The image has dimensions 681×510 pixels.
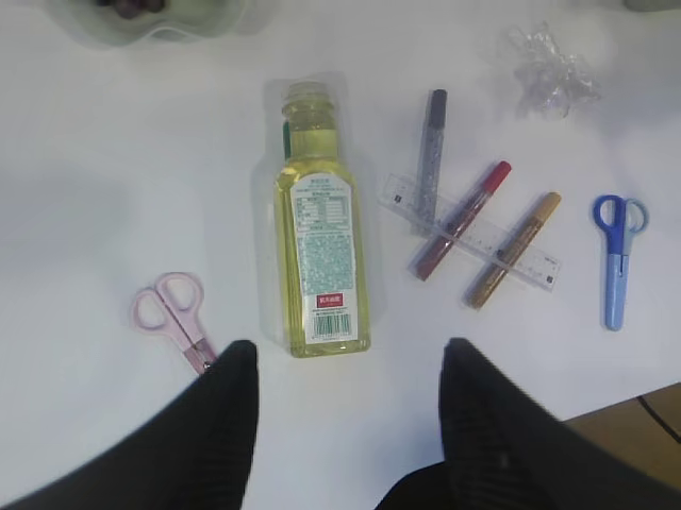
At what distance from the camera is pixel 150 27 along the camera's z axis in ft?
1.330

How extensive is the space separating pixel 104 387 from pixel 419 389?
0.786 ft

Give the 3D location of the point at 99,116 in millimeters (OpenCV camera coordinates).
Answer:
(-185, -93, 403)

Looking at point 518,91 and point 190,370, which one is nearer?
point 190,370

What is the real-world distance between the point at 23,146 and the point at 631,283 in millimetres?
520

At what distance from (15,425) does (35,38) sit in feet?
0.929

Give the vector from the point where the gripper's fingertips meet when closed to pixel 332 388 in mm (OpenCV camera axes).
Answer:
(-9, 87, 293)

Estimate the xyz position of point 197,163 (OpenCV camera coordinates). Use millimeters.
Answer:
(-114, -59, 414)

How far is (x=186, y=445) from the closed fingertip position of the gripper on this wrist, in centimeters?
5.0

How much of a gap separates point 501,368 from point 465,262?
9.4 cm

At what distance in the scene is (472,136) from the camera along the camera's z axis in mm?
469

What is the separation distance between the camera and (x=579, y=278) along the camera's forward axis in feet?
1.556

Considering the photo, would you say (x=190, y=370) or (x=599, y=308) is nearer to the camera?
(x=190, y=370)

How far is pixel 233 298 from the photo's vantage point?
15.99 inches

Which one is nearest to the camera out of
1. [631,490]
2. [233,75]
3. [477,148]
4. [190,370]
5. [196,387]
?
[631,490]

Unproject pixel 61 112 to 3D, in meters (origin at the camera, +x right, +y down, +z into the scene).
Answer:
(-0.211, -0.095, 0.397)

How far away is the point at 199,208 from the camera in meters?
0.409

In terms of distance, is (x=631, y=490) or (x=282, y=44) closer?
(x=631, y=490)

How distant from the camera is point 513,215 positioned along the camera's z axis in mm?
468

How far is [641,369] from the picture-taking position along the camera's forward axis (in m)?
0.476

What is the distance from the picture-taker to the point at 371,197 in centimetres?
44.1

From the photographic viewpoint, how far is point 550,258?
458 millimetres

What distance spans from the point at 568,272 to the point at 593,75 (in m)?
0.193

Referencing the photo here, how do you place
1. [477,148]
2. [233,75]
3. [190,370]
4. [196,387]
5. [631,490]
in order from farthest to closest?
1. [477,148]
2. [233,75]
3. [190,370]
4. [196,387]
5. [631,490]

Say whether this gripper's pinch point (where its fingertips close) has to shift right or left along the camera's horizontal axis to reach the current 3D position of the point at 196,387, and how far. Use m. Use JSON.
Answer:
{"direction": "left", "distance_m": 0.028}

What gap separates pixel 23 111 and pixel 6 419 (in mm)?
221

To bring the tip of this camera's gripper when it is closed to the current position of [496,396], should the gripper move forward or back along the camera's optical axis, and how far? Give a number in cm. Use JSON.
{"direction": "back", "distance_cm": 2.9}
